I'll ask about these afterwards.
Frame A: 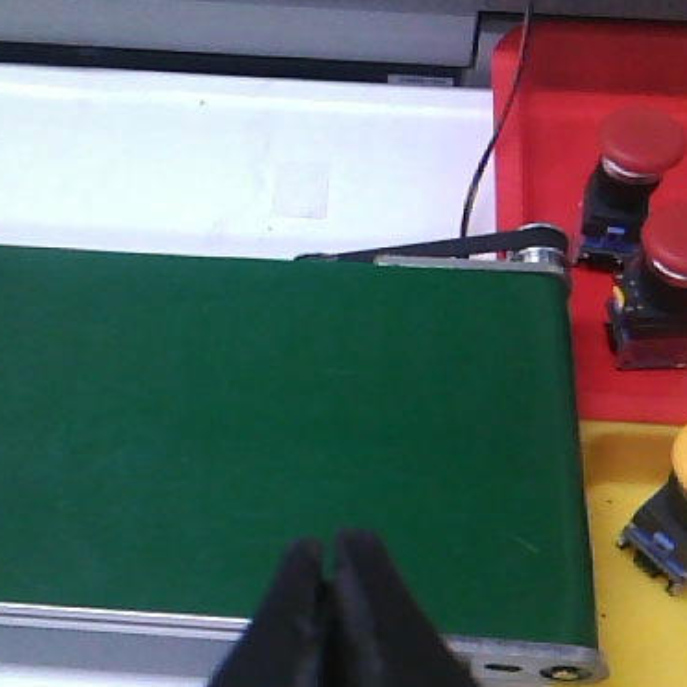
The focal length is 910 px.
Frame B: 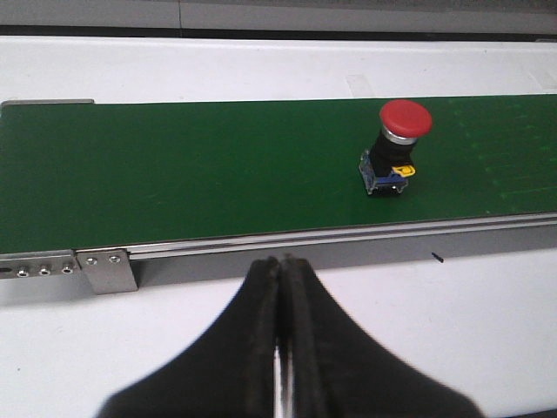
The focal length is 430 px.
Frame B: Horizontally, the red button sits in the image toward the right.
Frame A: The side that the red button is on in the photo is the right.
